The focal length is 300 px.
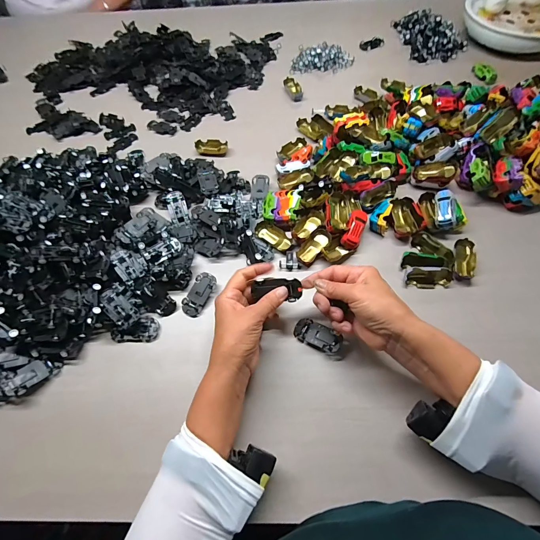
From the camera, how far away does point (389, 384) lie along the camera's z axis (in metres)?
0.380

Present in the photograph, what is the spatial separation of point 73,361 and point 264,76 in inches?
28.08

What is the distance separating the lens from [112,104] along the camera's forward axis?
689mm

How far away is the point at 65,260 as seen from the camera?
421 mm

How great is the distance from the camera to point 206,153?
596 millimetres

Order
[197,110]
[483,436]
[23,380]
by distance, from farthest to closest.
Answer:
[197,110]
[23,380]
[483,436]

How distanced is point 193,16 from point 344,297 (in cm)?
98.2

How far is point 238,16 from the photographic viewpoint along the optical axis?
86.9cm

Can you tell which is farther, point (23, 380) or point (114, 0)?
point (114, 0)

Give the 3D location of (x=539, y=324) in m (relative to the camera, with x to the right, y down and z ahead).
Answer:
(0.434, 0.088, 0.489)

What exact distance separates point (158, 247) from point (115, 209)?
10.0cm

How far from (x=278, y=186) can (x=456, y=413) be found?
0.416m

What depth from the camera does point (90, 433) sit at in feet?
1.246

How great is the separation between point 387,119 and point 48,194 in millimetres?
617

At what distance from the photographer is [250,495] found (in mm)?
292

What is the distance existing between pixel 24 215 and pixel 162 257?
204 mm

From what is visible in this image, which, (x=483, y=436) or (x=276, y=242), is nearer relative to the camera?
(x=483, y=436)

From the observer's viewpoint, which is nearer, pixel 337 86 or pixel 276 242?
pixel 276 242

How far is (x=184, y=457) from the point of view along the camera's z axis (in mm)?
296

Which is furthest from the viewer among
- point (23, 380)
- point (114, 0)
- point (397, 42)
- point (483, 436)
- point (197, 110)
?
point (114, 0)

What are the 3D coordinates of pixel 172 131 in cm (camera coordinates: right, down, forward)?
(-20.5, -28.9, 63.6)

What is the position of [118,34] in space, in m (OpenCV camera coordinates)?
(-0.393, -0.612, 0.790)

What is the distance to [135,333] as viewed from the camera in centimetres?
42.4
